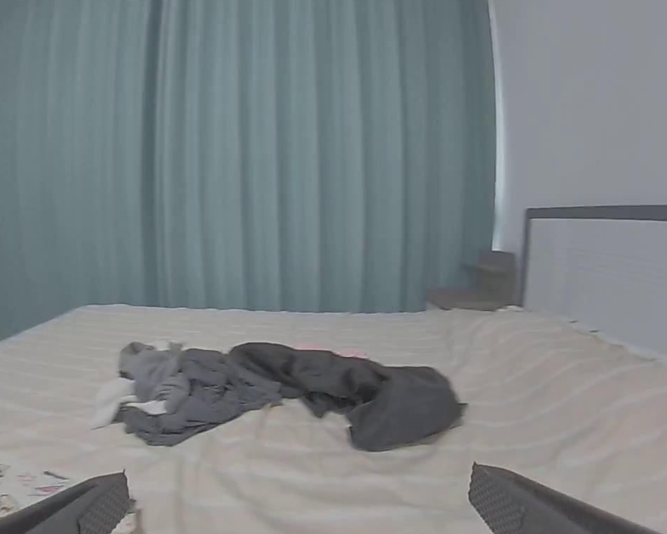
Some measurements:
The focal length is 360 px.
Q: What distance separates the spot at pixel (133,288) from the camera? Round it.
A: 1.7 m
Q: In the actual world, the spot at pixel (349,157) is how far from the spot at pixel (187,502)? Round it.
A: 1.6 m
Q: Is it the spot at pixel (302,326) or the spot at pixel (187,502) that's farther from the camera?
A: the spot at pixel (302,326)
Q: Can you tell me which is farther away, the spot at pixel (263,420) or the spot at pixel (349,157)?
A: the spot at pixel (349,157)
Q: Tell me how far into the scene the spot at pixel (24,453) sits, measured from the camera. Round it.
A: 0.4 m
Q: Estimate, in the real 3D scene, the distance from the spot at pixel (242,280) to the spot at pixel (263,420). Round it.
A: 1.2 m
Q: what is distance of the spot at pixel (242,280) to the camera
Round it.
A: 1.7 m
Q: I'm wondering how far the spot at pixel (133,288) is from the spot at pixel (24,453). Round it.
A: 1.4 m
